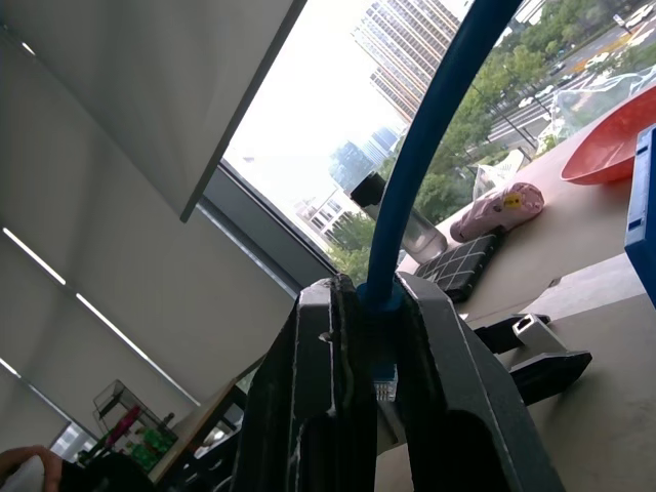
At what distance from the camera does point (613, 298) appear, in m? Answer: 0.293
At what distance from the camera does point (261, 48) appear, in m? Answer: 0.891
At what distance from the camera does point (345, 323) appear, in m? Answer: 0.075
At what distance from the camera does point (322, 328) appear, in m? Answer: 0.073
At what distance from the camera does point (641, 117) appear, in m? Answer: 0.442
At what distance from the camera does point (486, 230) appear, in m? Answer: 0.560
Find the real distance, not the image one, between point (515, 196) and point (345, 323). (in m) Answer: 0.495
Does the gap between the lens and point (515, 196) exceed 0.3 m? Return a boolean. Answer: true
